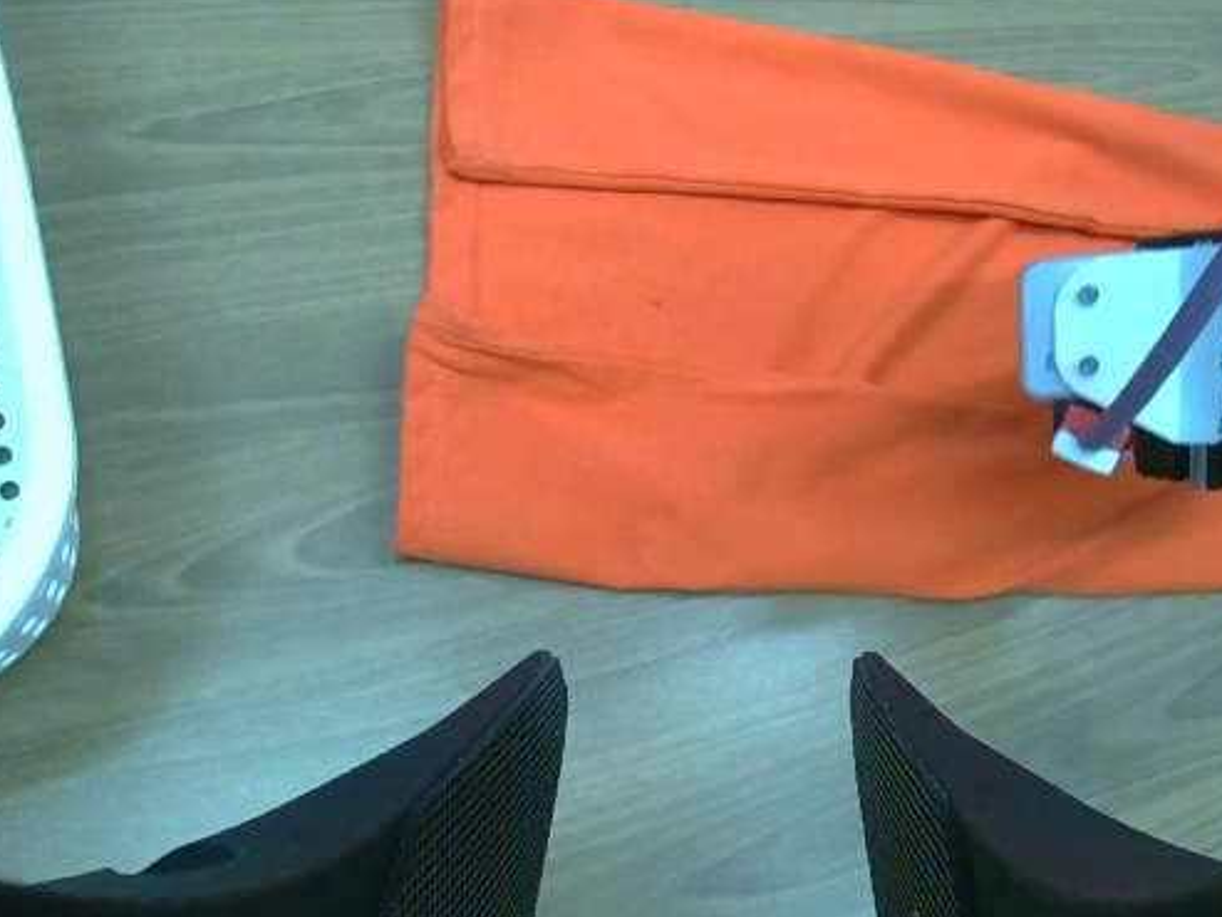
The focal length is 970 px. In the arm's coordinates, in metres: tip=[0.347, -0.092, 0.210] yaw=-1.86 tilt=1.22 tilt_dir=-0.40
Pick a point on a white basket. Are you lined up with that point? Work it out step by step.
White basket: at (6, 452)
Where the gripper would land if lowered straight down: (568, 775)
Error right in the image ≈ -0.183 m
Error up in the image ≈ 0.097 m
Image right, in the arm's axes = (cos(yaw), sin(yaw)) = (cos(-1.86), sin(-1.86)) = (-0.285, -0.958)
Image up, in the arm's axes = (-sin(yaw), cos(yaw)) = (0.958, -0.285)
Move = error right * image right + error up * image up = -0.183 * (-0.285, -0.958) + 0.097 * (0.958, -0.285) = (0.145, 0.148) m
Goal = tip + move = (0.347, -0.092) + (0.145, 0.148) = (0.492, 0.056) m
Distance to move = sqrt(0.145^2 + 0.148^2) = 0.207 m
Lined up (within 0.02 m)? 0.207 >= 0.02, so no
